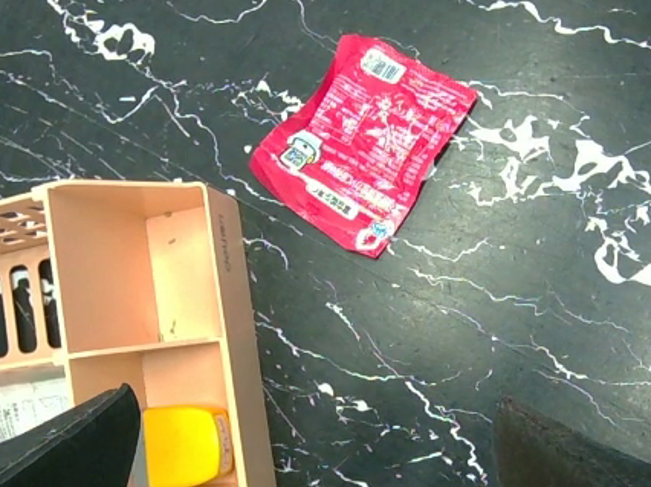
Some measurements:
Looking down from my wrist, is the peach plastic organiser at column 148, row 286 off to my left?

yes

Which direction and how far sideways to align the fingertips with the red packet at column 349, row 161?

1.7 centimeters to the right

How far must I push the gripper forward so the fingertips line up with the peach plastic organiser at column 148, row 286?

17.0 centimeters

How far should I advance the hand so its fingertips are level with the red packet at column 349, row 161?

19.9 centimeters

